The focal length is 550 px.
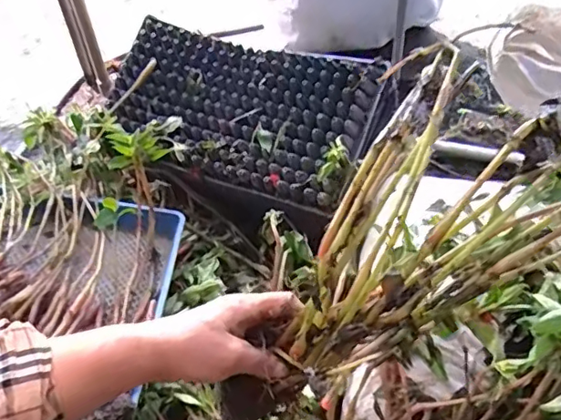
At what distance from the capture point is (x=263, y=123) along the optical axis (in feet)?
3.180

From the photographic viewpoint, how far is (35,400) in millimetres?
343

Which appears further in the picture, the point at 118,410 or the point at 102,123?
the point at 102,123

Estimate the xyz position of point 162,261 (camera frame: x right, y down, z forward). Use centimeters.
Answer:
(-20.8, 9.0, 95.3)

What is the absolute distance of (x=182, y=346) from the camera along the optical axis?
15.47 inches

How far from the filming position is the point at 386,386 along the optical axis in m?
0.693

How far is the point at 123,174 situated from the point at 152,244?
0.219 metres

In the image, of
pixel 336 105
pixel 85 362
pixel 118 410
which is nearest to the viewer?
pixel 85 362

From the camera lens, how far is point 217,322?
1.333 ft

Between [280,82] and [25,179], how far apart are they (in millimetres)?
503

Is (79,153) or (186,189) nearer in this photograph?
(79,153)

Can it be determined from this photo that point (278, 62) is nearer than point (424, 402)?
No

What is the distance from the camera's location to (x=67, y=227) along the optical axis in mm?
921

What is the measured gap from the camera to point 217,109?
101.4 cm

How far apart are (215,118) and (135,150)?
17.9 centimetres

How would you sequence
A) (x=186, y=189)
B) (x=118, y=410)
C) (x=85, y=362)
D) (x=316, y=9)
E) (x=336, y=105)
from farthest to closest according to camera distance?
(x=316, y=9) > (x=186, y=189) > (x=336, y=105) > (x=118, y=410) > (x=85, y=362)

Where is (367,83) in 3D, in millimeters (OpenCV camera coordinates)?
(143, -210, 917)

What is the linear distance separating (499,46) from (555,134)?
0.372 metres

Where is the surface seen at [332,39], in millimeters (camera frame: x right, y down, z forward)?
(147, -488, 1583)

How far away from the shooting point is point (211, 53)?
105.9 centimetres

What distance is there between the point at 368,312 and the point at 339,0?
128.8 cm

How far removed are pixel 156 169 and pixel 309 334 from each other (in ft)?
2.362

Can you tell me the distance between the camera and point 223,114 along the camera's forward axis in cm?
100.4
